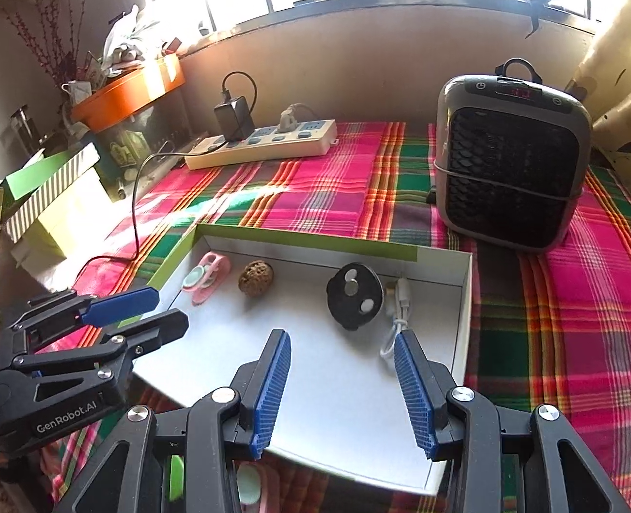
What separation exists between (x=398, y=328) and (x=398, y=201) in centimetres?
14.8

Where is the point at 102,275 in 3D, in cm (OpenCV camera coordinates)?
(-28.4, 2.3, 32.2)

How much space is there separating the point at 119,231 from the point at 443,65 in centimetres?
56.7

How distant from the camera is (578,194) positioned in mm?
144

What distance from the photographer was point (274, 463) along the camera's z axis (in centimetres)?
14.5

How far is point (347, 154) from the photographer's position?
38.1 centimetres

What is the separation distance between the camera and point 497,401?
0.453ft

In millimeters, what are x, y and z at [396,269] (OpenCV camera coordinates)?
(58, 9, 211)

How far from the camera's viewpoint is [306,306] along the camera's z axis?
0.219m

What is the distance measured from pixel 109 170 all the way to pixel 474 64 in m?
0.748

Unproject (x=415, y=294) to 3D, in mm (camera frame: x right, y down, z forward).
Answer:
(71, 27, 203)

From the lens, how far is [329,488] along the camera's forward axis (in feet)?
0.424

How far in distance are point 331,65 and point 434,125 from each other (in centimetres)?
20.9

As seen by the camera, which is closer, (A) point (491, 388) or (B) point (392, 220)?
(A) point (491, 388)

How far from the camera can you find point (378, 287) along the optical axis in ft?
0.613

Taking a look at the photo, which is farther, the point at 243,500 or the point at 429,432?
the point at 243,500

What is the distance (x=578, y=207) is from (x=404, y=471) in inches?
12.24

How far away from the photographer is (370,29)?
376mm

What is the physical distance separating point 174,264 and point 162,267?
1.3 centimetres

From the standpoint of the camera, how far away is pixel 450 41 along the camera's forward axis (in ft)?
1.113

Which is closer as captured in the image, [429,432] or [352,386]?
[429,432]

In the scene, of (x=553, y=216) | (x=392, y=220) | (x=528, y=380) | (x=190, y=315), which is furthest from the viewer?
(x=392, y=220)

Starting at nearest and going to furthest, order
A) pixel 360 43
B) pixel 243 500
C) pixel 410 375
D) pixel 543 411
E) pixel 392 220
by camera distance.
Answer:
pixel 543 411
pixel 410 375
pixel 243 500
pixel 392 220
pixel 360 43
